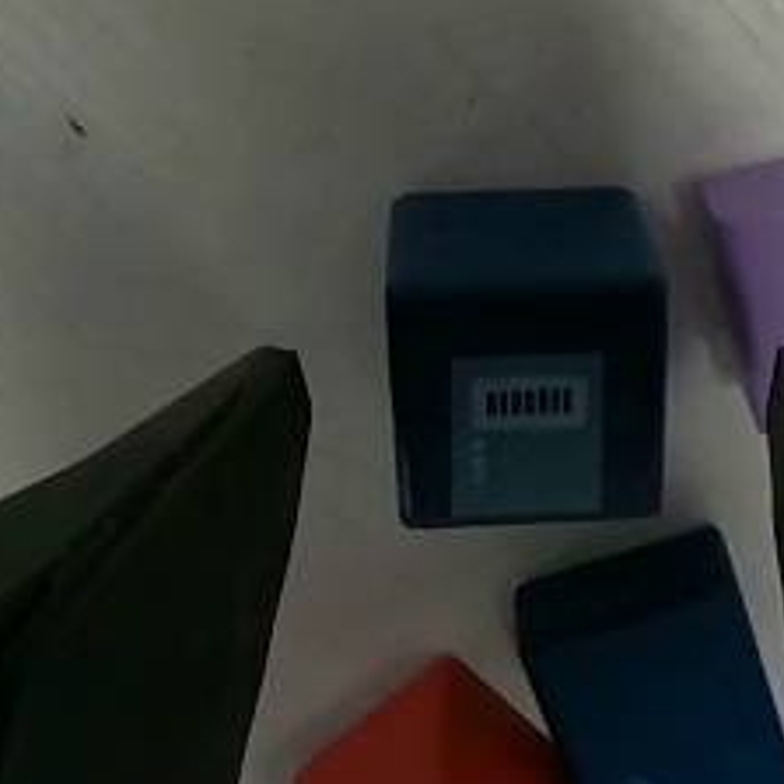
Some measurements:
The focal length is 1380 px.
Q1. To keep the dark blue cube at (526, 355) from colliding with the blue oblong block at (673, 743), which sideways direction in the image should it not be moved, left or right?
A1. right

Q2. In image pixels, stepping by dx = x of the dark blue cube at (526, 355) minus x of the blue oblong block at (673, 743) moves you which way, left or right?
A2. left

